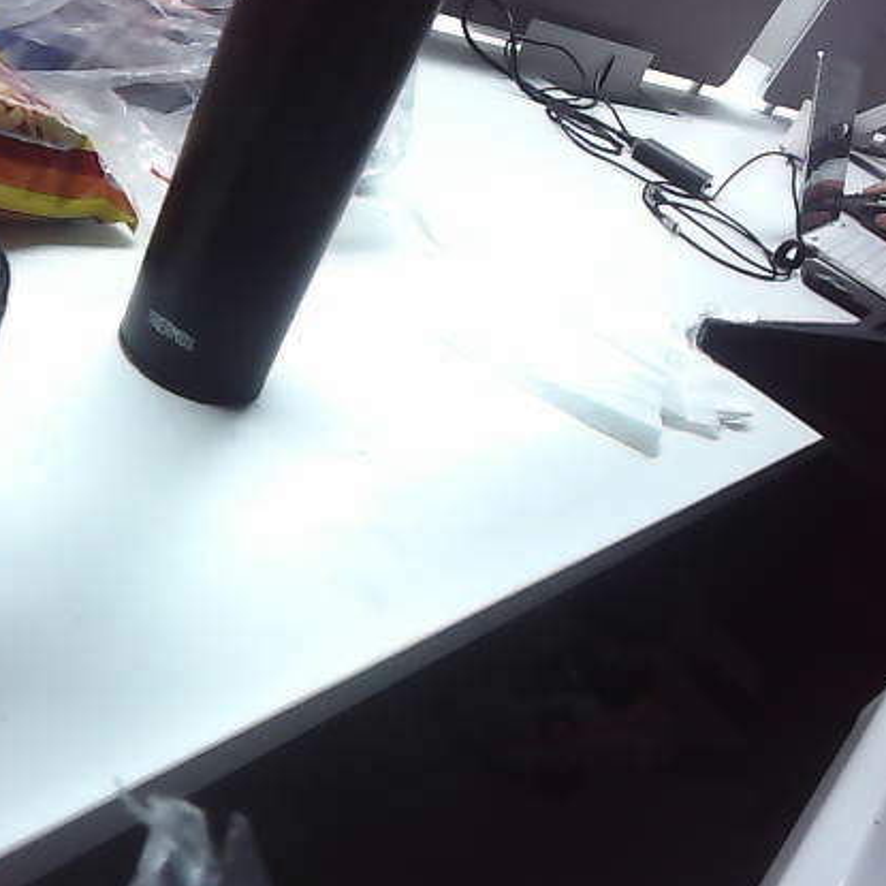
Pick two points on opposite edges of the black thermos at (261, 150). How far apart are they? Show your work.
Real size ≈ 6.0 cm
Opposite edges: (193, 120), (351, 190)
Size in pixels = √((351 − 193)² + (190 − 120)²) = 173 px
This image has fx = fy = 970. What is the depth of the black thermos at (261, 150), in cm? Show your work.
Depth = focal length × real size / size in pixels = 970 × 6.0 / 173 = 33.6 cm
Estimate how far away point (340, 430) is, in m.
0.410
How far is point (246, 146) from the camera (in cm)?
32.6
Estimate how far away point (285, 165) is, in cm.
32.9
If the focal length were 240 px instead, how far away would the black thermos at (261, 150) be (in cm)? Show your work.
Depth = focal length × real size / size in pixels = 240 × 6.0 / 173 = 8.3 cm
